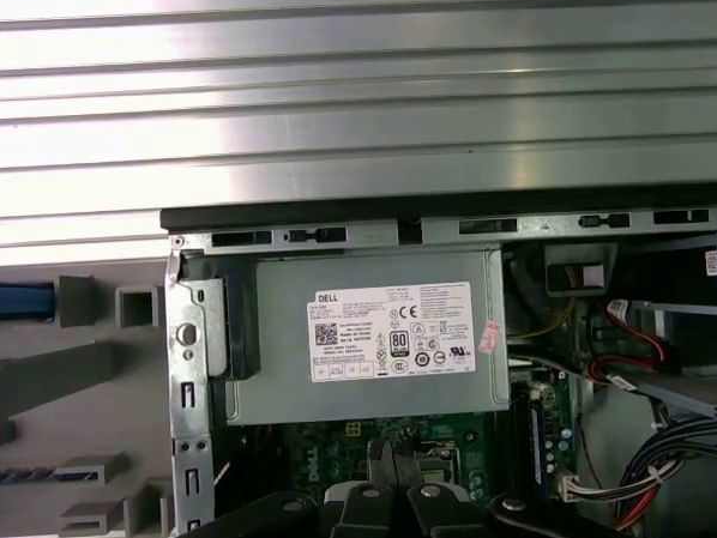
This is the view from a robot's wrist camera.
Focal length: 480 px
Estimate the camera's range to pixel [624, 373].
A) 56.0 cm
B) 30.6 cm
B)
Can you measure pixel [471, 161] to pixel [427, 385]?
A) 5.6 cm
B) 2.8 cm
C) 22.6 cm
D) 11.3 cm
C)
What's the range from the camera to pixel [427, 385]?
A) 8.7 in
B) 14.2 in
A)
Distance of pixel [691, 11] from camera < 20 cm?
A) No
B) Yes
A)
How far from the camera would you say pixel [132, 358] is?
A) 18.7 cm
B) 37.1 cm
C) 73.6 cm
B)
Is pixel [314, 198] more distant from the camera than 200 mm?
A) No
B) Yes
B)
